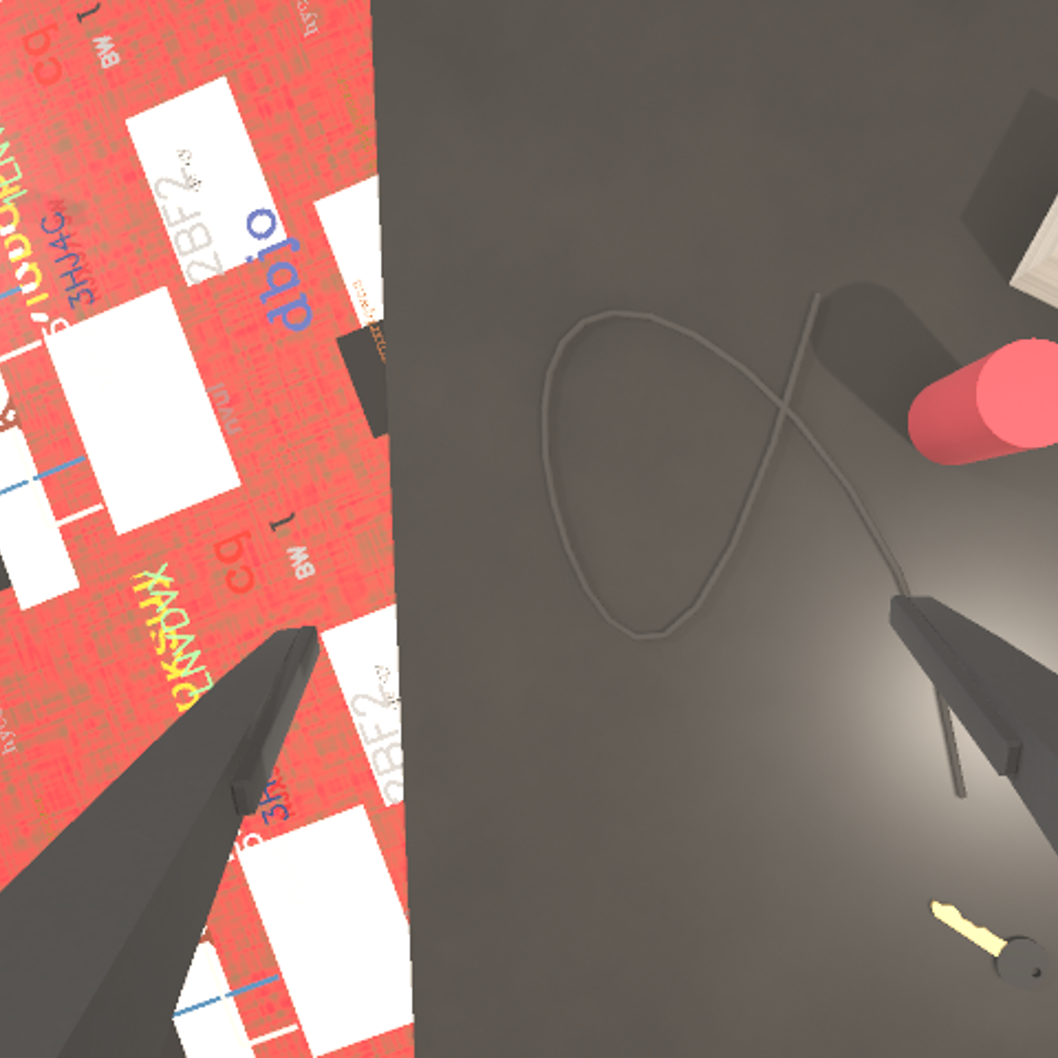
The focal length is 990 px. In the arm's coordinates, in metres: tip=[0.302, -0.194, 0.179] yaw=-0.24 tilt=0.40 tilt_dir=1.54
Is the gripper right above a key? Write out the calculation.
Key: pixel (1006, 953)
Spot straight below the gripper: (629, 563)
Gap right in the image ≈ 0.143 m
Gap up in the image ≈ -0.164 m
Image right, in the arm's axes = (cos(yaw), sin(yaw)) = (cos(-0.24), sin(-0.24)) = (0.971, -0.238)
Image up, in the arm's axes = (-sin(yaw), cos(yaw)) = (0.238, 0.971)
Move = gap right × image right + gap up × image up = 0.143 × (0.971, -0.238) + (-0.164) × (0.238, 0.971) = (0.100, -0.193) m
Goal = tip + move = (0.302, -0.194) + (0.100, -0.193) = (0.402, -0.387) m
Distance to move = √(0.100² + (-0.193)²) = 0.217 m
Lined up (within 0.02 m)? 0.217 ≥ 0.02, so no
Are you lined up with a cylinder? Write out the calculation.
Cylinder: pixel (1001, 404)
Spot straight below the gripper: (629, 563)
Gap right in the image ≈ 0.125 m
Gap up in the image ≈ 0.048 m
Image right, in the arm's axes = (cos(yaw), sin(yaw)) = (cos(-0.24), sin(-0.24)) = (0.971, -0.238)
Image up, in the arm's axes = (-sin(yaw), cos(yaw)) = (0.238, 0.971)
Move = gap right × image right + gap up × image up = 0.125 × (0.971, -0.238) + 0.048 × (0.238, 0.971) = (0.133, 0.017) m
Goal = tip + move = (0.302, -0.194) + (0.133, 0.017) = (0.435, -0.177) m
Distance to move = √(0.133² + 0.017²) = 0.134 m
Lined up (within 0.02 m)? 0.134 ≥ 0.02, so no
